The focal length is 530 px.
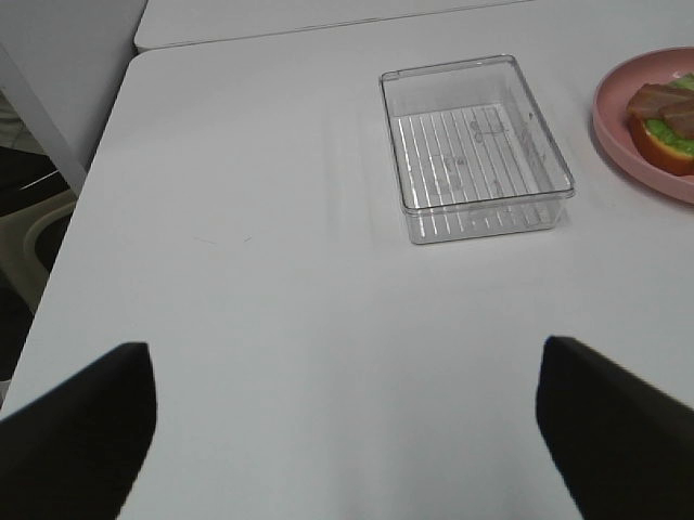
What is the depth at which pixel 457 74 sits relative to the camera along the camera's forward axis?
0.533 metres

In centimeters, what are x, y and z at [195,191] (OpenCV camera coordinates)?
(-14.5, -4.4, 52.1)

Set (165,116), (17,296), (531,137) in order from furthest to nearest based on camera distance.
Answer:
(17,296)
(165,116)
(531,137)

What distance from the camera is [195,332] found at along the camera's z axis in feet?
1.372

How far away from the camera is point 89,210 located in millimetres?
518

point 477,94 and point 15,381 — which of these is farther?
point 477,94

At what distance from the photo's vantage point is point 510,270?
1.393ft

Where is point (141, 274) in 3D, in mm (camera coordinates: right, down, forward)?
(-174, 33, 461)

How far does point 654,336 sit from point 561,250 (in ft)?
0.297

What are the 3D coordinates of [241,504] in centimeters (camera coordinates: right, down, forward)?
(-6.4, 16.6, 33.4)

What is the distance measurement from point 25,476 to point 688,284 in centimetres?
44.2

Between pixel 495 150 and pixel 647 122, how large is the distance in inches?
5.12

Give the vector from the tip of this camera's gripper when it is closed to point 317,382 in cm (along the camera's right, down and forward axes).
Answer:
(-2.0, 7.2, 25.8)

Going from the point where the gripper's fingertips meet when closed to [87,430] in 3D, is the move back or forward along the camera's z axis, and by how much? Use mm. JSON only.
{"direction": "back", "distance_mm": 29}

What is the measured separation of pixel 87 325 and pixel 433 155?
0.340 m

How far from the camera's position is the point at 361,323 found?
407mm

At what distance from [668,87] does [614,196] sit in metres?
0.120

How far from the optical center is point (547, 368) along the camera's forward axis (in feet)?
0.383

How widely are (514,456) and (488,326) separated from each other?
0.092m

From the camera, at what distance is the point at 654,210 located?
448mm

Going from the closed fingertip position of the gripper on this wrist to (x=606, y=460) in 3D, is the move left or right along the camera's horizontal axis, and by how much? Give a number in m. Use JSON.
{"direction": "right", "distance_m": 0.046}

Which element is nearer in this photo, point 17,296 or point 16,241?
point 16,241

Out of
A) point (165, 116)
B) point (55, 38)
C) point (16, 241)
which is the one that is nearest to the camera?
point (55, 38)

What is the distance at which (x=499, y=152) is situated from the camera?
51.2cm

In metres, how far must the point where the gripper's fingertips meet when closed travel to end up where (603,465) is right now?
0.053

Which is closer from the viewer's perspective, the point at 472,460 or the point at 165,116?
the point at 472,460

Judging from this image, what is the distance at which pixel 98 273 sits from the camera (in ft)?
1.531
